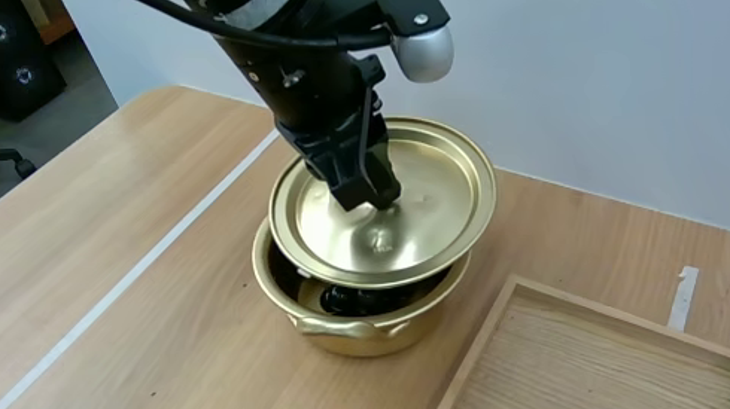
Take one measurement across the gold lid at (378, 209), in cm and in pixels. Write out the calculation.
Real size ≈ 16.5 cm
Edge pixels: (284, 253), (487, 160)
Size in the image = sqrt((487 - 284)^2 + (253 - 160)^2) = 223 px
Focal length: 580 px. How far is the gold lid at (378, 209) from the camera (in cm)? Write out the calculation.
Depth = focal length * real size / size in the image = 580 * 16.5 / 223 = 42.9 cm
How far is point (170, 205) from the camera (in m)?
0.592
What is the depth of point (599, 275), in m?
0.488
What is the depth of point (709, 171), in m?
0.478
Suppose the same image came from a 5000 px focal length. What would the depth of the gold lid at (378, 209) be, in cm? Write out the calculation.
Depth = focal length * real size / size in the image = 5000 * 16.5 / 223 = 370.0 cm
